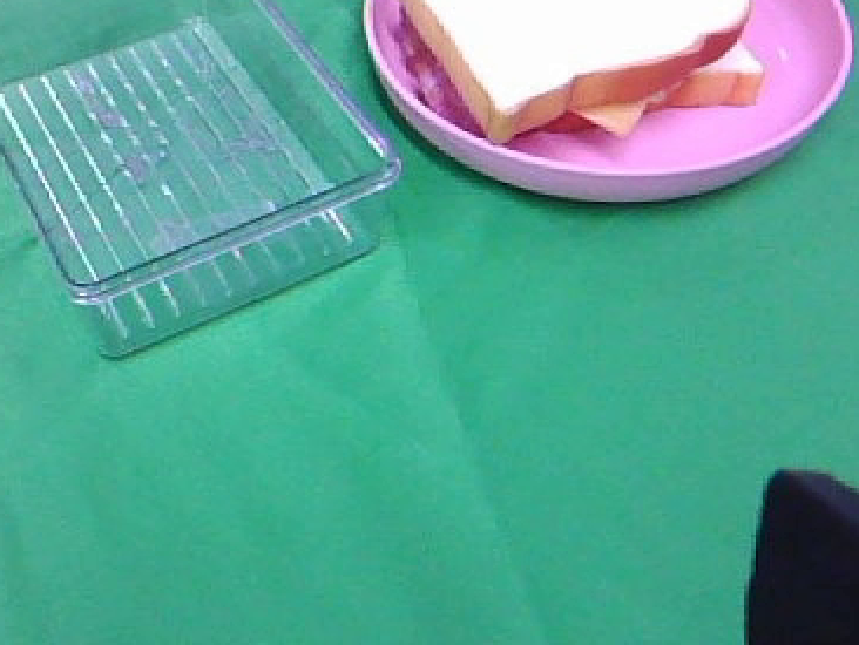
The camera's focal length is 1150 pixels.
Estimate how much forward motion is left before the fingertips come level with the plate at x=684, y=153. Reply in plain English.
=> The approach depth from the fingertips to the plate is about 37.4 cm.
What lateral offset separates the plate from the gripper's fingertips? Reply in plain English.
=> The side-to-side move that centers the gripper on the plate is 16.8 cm right.
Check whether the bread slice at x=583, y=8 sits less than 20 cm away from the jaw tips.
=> no
